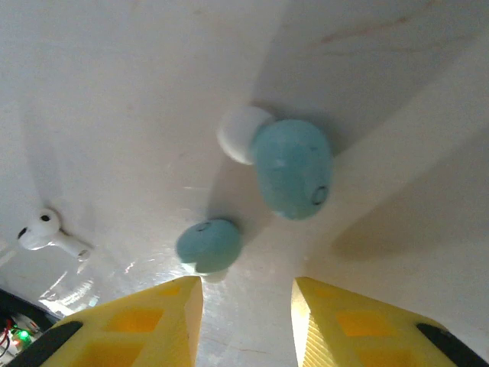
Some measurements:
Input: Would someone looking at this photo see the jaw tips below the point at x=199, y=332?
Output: no
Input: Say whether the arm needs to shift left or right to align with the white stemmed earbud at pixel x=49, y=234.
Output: left
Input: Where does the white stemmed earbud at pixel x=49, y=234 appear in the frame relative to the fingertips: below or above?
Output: above
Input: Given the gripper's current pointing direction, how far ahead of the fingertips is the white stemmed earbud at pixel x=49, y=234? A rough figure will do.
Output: 43 millimeters
